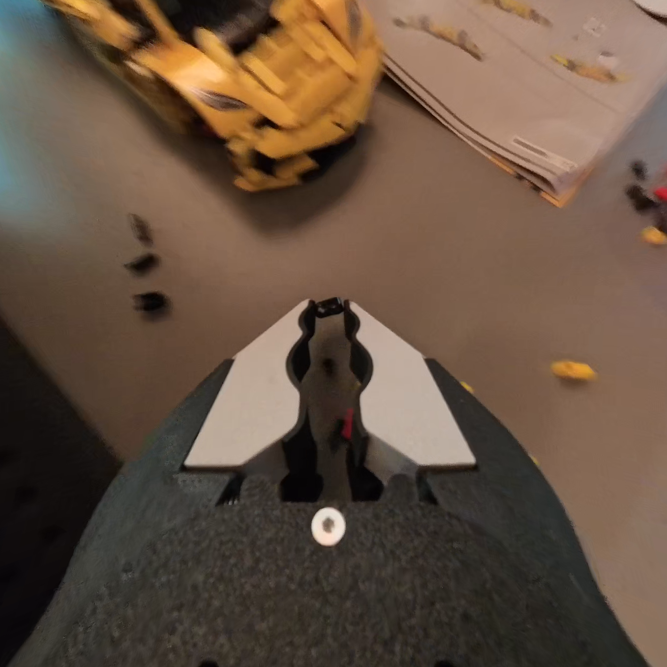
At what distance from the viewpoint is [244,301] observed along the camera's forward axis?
169mm

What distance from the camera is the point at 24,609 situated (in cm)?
11.7

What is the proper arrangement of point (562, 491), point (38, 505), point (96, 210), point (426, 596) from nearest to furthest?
point (426, 596) → point (38, 505) → point (562, 491) → point (96, 210)

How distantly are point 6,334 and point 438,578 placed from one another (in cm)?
23.0

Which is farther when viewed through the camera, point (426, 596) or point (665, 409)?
point (665, 409)

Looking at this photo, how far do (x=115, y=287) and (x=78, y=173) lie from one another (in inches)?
3.45

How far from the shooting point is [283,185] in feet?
0.61

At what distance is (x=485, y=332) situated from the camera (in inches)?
6.56

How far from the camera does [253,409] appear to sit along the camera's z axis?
7.7 cm

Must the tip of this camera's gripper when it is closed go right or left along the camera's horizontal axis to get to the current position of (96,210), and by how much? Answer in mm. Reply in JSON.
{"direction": "left", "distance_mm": 151}

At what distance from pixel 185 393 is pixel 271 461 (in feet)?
0.37

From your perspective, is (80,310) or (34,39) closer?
(80,310)

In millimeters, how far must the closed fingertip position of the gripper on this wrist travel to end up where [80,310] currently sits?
150

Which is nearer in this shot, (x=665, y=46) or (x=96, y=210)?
(x=96, y=210)

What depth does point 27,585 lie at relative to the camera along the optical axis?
0.12 m

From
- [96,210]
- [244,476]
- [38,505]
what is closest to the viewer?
[244,476]

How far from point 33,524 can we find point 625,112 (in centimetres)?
43.0

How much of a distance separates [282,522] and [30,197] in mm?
258

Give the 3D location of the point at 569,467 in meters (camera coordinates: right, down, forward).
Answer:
(0.127, 0.072, 0.150)

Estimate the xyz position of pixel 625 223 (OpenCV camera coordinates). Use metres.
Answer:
(0.191, -0.072, 0.183)

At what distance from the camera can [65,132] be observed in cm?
19.1

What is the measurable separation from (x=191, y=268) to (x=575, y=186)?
258 millimetres

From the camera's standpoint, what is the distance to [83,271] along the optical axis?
0.17 meters

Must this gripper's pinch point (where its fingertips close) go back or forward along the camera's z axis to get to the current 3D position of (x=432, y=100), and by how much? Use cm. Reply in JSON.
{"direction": "forward", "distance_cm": 4.5}

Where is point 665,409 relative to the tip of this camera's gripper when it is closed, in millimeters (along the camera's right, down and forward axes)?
(188, 58, 5)

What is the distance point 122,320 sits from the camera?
165mm

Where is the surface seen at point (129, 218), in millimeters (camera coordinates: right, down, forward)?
(-131, -74, 179)
